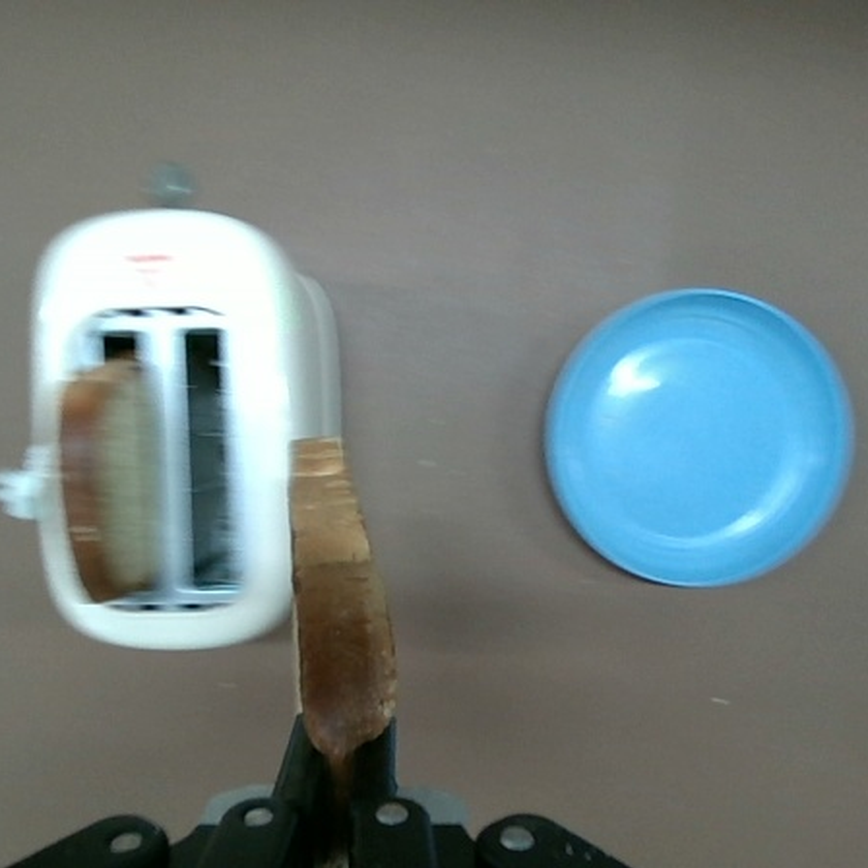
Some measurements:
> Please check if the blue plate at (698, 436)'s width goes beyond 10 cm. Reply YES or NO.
YES
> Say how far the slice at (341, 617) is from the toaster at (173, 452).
Around 25.8 cm, point to point.
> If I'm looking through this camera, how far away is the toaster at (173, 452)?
Roughly 37.5 cm.
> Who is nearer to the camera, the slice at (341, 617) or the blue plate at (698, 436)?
The closer one is the slice.
